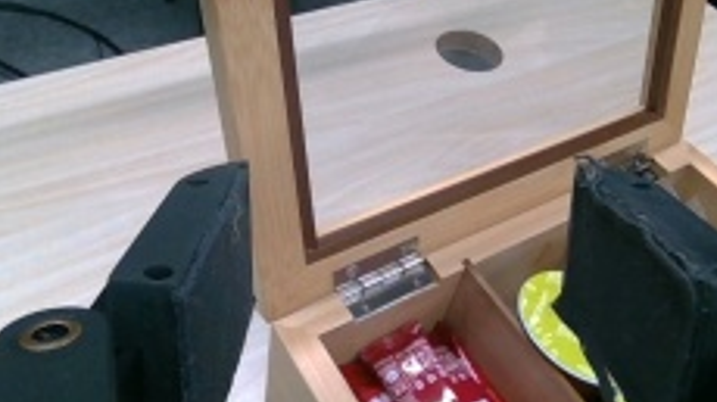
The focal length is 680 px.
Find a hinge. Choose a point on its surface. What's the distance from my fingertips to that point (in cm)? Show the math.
Where the fingertips would meet: pixel (412, 229), depth ≈ 11.4 cm
Hinge: pixel (391, 275), depth ≈ 25.5 cm
Ahead = object depth − fingertip depth = 25.5 − 11.4 = 14.1 cm
Right of the fingertips ≈ 0.4 cm
Down from the fingertips ≈ 2.7 cm
Total distance = √(ahead² + right² + down²) = √(14.1² + 0.4² + 2.7²) = 14.4 cm
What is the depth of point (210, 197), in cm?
9.3
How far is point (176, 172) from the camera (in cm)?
37.6
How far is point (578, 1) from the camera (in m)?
0.273
